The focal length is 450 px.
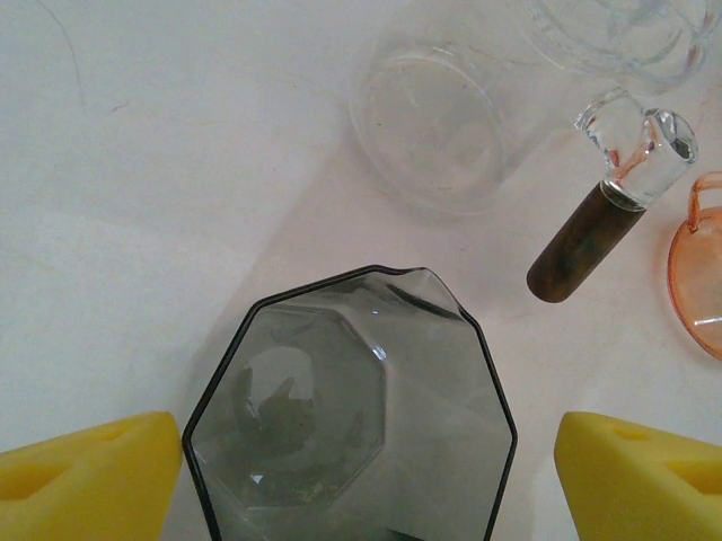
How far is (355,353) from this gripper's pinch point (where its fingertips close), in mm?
112

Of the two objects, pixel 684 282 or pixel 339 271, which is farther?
pixel 684 282

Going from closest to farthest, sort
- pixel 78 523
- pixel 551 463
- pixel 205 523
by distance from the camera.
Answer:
1. pixel 78 523
2. pixel 205 523
3. pixel 551 463

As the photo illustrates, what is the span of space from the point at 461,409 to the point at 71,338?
0.568 ft

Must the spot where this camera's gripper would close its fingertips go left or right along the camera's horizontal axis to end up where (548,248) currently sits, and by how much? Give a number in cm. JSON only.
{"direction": "right", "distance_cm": 8.2}

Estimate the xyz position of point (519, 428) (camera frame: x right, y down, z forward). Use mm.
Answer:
(81, 82, 227)

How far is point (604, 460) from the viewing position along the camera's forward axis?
0.251ft

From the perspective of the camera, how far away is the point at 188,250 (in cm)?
18.9

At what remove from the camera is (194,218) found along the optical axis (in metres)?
0.193

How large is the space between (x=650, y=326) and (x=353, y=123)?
0.716ft

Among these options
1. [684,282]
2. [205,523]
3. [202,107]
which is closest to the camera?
[205,523]

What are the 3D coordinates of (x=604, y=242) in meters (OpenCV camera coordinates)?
(0.097, -0.011, 0.177)

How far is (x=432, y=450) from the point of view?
0.683ft

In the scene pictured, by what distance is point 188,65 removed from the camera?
206 millimetres

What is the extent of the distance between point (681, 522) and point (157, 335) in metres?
0.174

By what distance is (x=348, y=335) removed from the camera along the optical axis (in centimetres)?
20.5

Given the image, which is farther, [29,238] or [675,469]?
[29,238]

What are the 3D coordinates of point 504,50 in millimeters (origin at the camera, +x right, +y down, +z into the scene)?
(91, -139, 278)

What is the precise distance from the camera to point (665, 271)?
287mm

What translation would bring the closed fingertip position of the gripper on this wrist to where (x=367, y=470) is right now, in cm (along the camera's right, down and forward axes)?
(0.1, 5.4, 10.3)

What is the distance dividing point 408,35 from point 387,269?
14.3 centimetres

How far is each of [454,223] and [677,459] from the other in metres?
0.177

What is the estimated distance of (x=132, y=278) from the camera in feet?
0.590

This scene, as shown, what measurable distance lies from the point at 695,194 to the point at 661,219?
0.046 metres

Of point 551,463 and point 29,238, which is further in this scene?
point 551,463

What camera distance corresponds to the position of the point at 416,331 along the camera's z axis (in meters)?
0.217

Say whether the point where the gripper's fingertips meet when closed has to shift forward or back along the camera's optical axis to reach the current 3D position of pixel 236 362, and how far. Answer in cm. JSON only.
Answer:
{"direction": "forward", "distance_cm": 9.3}
